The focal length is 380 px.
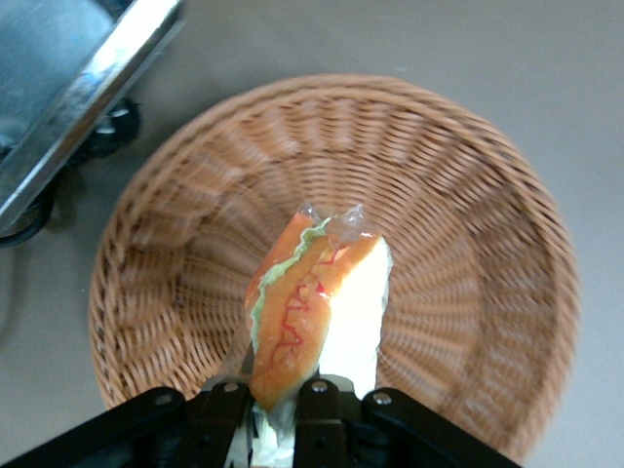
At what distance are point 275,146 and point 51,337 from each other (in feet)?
0.696

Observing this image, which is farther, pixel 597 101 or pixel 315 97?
pixel 597 101

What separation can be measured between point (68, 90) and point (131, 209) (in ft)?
0.212

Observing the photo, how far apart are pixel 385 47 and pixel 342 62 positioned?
1.27 inches

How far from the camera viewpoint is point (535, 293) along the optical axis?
0.240 meters

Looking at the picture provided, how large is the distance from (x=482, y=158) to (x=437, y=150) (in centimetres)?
2.7

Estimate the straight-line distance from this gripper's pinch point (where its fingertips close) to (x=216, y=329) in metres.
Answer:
0.113

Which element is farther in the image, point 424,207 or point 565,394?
point 565,394

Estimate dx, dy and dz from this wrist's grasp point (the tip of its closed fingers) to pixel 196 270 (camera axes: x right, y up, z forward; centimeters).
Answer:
(-6.8, 3.1, 9.4)

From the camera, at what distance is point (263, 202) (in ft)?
0.834

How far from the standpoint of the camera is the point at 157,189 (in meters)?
0.214

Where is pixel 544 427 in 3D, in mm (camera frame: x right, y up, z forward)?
(144, -118, 236)

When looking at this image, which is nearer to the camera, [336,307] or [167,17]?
[336,307]

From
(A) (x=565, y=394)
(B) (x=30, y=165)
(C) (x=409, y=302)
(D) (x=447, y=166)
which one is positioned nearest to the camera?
(B) (x=30, y=165)

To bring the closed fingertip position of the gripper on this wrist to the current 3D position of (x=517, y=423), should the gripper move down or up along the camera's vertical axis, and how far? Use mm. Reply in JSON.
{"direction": "down", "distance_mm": 66}

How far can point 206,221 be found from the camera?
0.835 feet

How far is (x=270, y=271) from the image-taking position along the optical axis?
16.2cm

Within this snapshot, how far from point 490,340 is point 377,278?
0.488ft

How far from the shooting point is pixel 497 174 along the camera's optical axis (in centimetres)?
22.7

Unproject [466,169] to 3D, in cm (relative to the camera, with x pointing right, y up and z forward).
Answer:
(9.5, 4.4, 23.6)

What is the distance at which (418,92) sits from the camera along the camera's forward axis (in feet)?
0.707

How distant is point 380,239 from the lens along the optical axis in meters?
0.177

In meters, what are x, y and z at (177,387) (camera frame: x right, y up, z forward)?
(-0.092, -0.100, 0.253)

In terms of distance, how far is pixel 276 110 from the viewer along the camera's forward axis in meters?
0.216

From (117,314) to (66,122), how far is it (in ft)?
0.358

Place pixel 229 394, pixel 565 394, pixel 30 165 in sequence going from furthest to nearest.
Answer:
pixel 565 394 > pixel 30 165 > pixel 229 394

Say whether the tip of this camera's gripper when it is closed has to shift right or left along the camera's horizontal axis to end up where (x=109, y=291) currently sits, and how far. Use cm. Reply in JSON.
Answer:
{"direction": "left", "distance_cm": 10.5}
